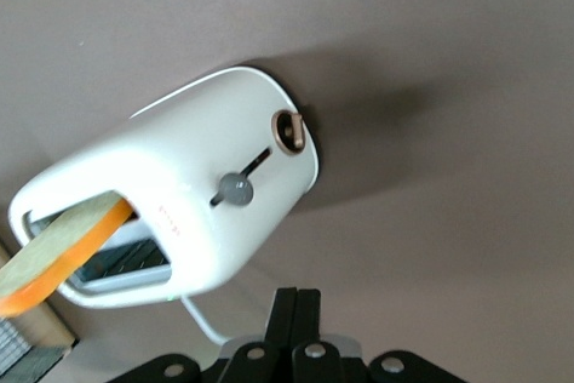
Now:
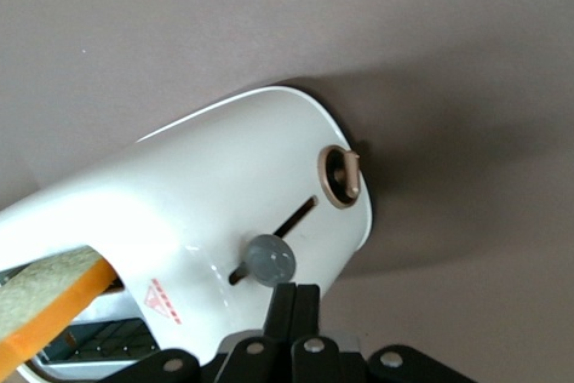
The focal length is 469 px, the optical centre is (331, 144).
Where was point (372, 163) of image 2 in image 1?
[316, 121]
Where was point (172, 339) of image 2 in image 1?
[175, 249]
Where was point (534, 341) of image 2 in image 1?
[445, 247]
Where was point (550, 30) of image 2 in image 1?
[431, 18]
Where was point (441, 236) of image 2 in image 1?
[372, 174]
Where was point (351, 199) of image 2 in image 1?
[298, 148]
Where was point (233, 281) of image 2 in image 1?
[213, 205]
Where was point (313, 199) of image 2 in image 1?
[268, 149]
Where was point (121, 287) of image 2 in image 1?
[136, 218]
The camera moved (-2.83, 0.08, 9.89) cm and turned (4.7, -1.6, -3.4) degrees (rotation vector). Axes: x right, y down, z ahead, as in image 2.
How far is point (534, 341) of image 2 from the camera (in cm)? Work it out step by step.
Match in image 1: (445, 247)
Lens distortion: small
Corrected for the turn = (445, 247) rotated by (-4.7, 1.6, 3.4) degrees = (454, 296)
Shift in x = 454 - 534 = -80 px
Pixels from centre = 454 - 331 = 123 px
Depth = (focal length * move right - pixels from centre * move ahead) / shift = (469 * (-2.83) - 123 * 9.89) / (-80) = (-1327.27 - 1216.47) / (-80) = -2543.74 / (-80) = 31.8 cm
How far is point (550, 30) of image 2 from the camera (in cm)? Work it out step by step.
Match in image 1: (431, 18)
Lens distortion: small
Corrected for the turn = (431, 18) rotated by (-4.7, 1.6, 3.4) degrees = (449, 64)
Shift in x = 449 - 550 = -101 px
Pixels from centre = 449 - 331 = 118 px
Depth = (focal length * move right - pixels from centre * move ahead) / shift = (469 * (-2.83) - 118 * 9.89) / (-101) = (-1327.27 - 1167.02) / (-101) = -2494.29 / (-101) = 24.7 cm
